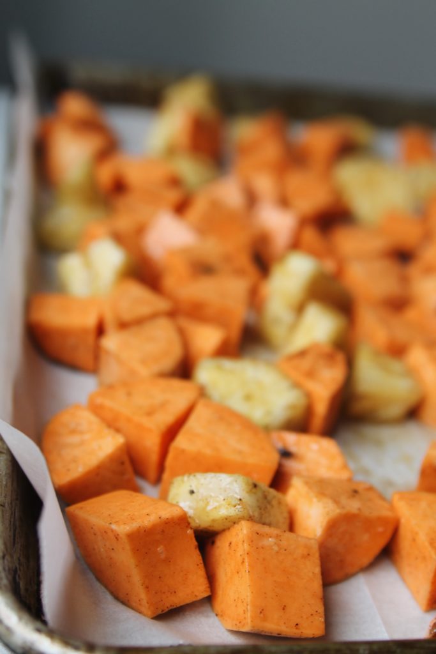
**Question:** Camera distance of the point at [168, 373] (cm)?
**Answer:** 30.0 cm

**Question:** Camera distance of the sweet potato cube at [140, 550] (cm)?
**Answer:** 23.8 cm

**Question:** Camera distance of the point at [202, 456] (cm)?
**Answer:** 26.5 cm

**Question:** Camera distance of the point at [354, 363] (cm)?
**Answer:** 32.5 cm

**Question:** Camera distance of the point at [225, 421] (cm)?
**Answer:** 27.6 cm

**Question:** How far apart, point to point, are the point at [225, 421] and the sweet potato cube at [140, 550] (cm)?
**Answer:** 4.9 cm

